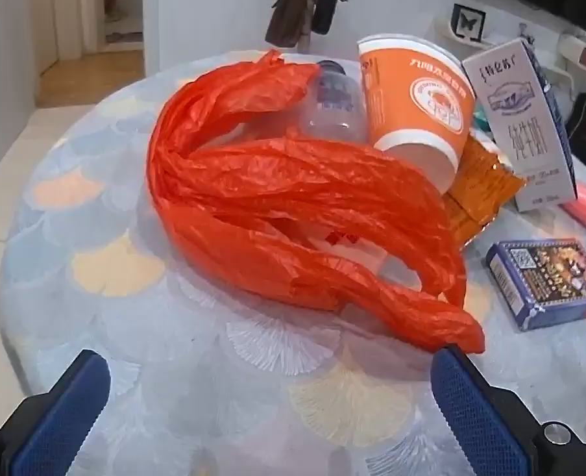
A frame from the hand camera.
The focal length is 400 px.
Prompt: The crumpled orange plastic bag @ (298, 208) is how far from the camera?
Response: 201 millimeters.

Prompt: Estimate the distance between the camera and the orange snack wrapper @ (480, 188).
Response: 224 millimeters.

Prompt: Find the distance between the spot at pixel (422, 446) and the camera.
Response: 159 millimeters.

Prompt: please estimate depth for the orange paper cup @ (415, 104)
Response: 225 millimeters.

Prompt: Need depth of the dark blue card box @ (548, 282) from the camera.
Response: 217 millimeters.

